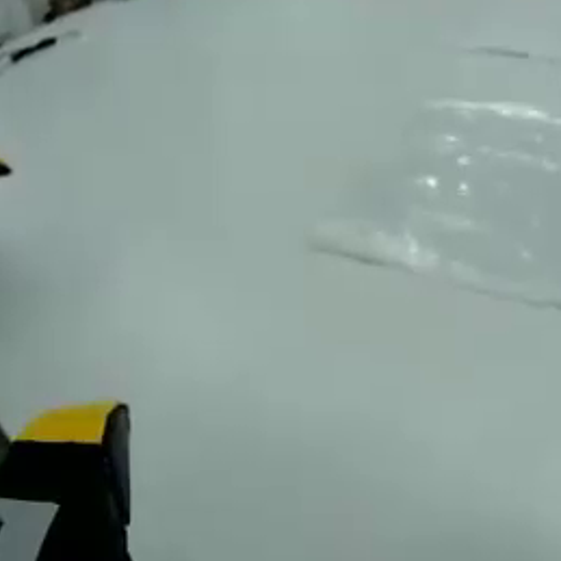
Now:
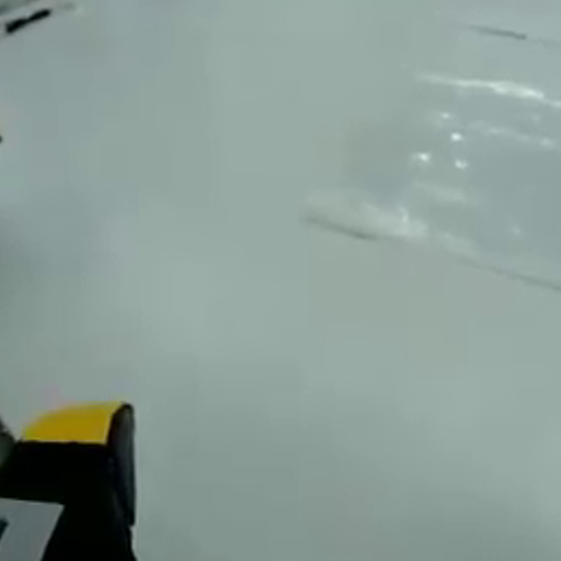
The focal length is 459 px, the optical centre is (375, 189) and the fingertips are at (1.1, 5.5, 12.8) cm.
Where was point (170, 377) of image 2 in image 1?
[170, 398]
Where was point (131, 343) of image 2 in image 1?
[134, 365]
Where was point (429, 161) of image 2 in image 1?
[436, 186]
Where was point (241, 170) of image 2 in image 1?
[247, 198]
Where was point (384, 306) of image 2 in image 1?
[391, 333]
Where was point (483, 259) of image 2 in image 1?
[488, 284]
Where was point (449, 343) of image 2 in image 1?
[454, 367]
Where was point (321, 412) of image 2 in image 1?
[324, 435]
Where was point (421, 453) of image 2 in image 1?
[424, 474]
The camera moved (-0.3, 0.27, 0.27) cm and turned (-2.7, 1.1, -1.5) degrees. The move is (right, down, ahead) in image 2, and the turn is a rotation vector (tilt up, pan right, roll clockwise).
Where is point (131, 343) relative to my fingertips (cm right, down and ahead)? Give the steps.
Same point in image 1: (134, 365)
Lens distortion: too large to triangulate
Estimated depth ≈ 18.6 cm
Right of the camera ≈ -11.5 cm
Down from the camera ≈ 7.2 cm
From the fingertips = (right, down, depth) - fingertips = (-11.5, 7.2, 18.6) - (1.1, 5.5, 12.8) = (-12.6, 1.7, 5.8) cm
Between the fingers? no
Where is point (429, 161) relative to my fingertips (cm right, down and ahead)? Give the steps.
Same point in image 1: (436, 186)
Lens distortion: small
Without the rotation = (436, 186) rotated by (2.7, -1.1, 1.5) degrees = (427, 166)
Disparity in y = 166 - 161 = 5 px, too small to triangulate
Estimated depth ≈ 29.8 cm
Right of the camera = (x - centre x) × depth / focal length = (429 - 375) × 29.8 / 459 = 3.5 cm
Down from the camera = (y - centre y) × depth / focal length = (161 - 189) × 29.8 / 459 = -1.8 cm
From the fingertips = (right, down, depth) - fingertips = (3.5, -1.8, 29.8) - (1.1, 5.5, 12.8) = (2.4, -7.3, 17.0) cm
Between the fingers? no
